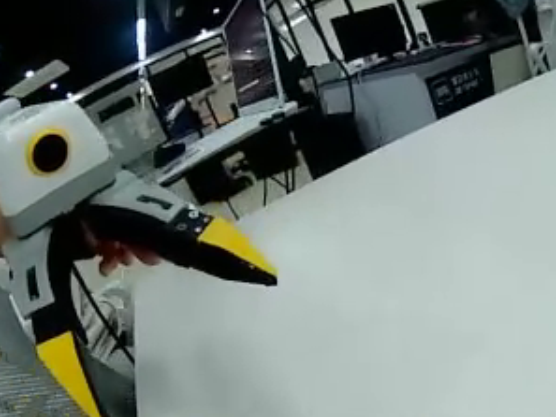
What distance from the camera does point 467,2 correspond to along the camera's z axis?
2.284 m

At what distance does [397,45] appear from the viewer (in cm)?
251.3

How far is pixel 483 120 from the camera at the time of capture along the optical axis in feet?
1.943

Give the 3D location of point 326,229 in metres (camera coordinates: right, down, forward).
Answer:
(0.055, 0.023, 0.445)

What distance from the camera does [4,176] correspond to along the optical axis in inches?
7.37

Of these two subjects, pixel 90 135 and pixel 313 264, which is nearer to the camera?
pixel 90 135

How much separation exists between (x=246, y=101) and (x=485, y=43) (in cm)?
173.5

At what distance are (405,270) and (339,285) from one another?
57mm

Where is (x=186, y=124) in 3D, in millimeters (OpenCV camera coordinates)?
(-863, -802, 3626)

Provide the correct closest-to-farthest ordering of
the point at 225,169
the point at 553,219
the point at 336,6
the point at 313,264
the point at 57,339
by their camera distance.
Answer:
1. the point at 57,339
2. the point at 553,219
3. the point at 313,264
4. the point at 225,169
5. the point at 336,6

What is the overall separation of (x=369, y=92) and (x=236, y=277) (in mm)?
2178

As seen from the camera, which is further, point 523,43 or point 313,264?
point 523,43

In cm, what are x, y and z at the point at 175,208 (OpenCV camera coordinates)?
(-6.1, -0.1, 23.0)

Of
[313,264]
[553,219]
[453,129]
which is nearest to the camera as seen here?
[553,219]

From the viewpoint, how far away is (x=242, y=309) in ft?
1.165

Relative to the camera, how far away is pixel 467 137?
54.7cm

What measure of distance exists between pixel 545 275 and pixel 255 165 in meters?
3.073

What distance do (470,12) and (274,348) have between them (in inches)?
97.40

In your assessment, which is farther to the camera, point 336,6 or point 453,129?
point 336,6

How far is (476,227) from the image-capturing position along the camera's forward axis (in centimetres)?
32.0

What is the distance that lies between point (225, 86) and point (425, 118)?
2621 mm

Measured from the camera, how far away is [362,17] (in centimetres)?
243.5

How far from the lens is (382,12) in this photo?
2.455 metres
